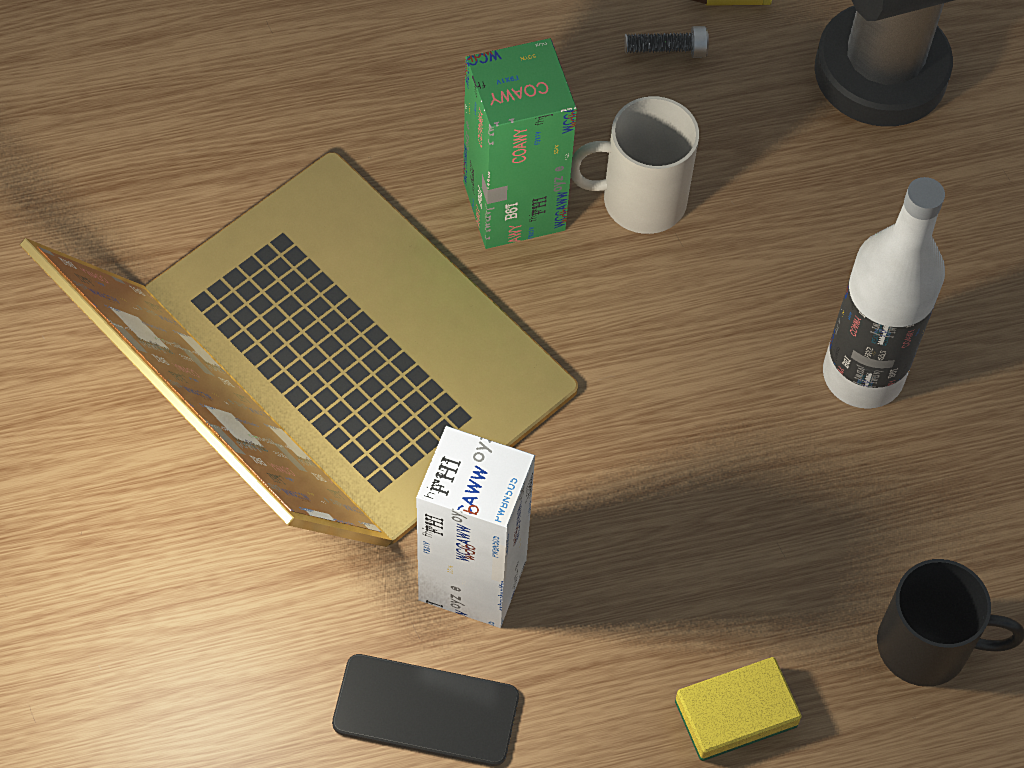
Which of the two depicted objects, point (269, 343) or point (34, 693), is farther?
point (269, 343)

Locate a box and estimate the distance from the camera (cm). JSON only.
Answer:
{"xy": [473, 525], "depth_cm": 178.2}

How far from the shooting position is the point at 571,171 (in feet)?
6.902

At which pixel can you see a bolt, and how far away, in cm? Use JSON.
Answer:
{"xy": [670, 42], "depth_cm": 222.2}

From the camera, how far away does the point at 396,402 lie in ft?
6.673

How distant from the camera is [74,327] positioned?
2.076 m

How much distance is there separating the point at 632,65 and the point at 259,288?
444 mm

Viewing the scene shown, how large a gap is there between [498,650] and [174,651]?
0.909ft

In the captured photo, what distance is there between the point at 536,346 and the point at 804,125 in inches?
14.55

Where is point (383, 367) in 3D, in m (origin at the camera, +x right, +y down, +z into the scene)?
(-0.117, -0.015, 2.050)

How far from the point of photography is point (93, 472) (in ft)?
6.583

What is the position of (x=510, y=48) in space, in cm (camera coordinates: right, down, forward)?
(-0.1, -29.6, 199.2)

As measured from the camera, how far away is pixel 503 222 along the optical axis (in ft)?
6.873

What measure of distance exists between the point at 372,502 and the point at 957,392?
546 millimetres

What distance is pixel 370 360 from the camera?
2.054 m

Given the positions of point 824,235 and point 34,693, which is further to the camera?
point 824,235

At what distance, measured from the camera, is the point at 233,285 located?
208.7cm

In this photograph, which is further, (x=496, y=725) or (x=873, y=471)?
(x=873, y=471)

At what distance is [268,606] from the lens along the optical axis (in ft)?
6.400
